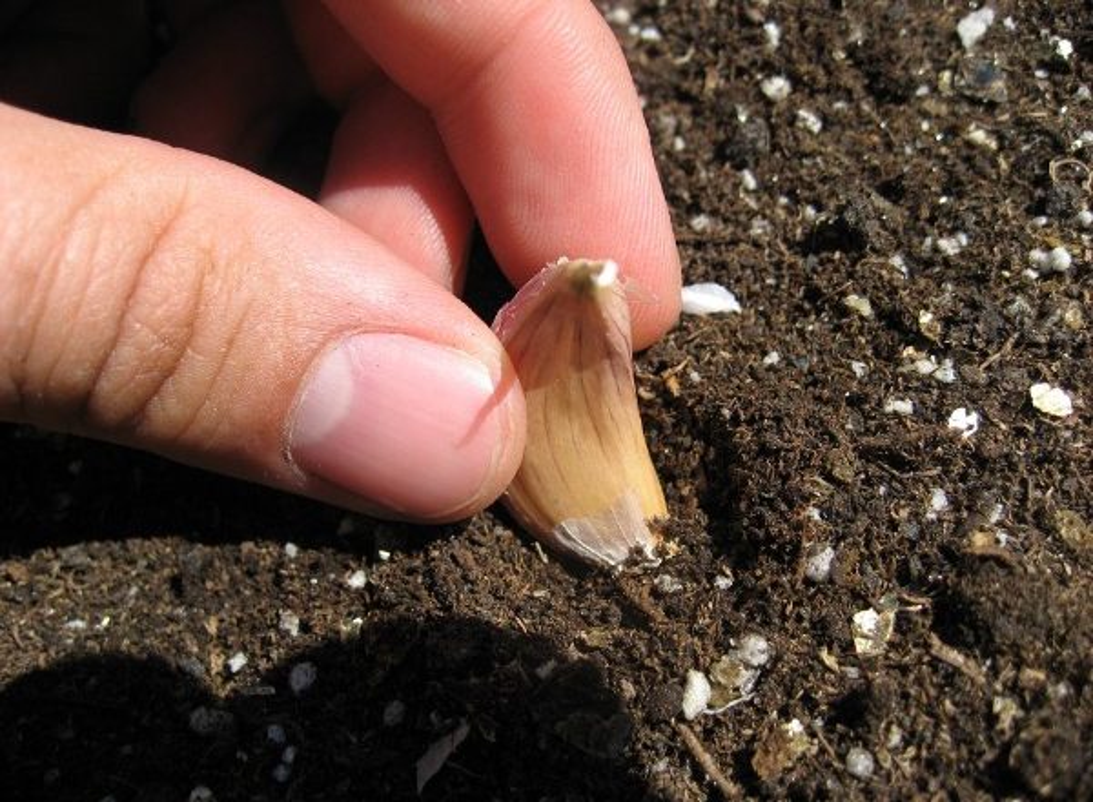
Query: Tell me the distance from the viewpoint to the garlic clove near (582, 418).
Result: 12 centimetres
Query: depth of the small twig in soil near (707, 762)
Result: 11 centimetres
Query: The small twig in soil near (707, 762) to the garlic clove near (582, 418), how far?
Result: 3 centimetres
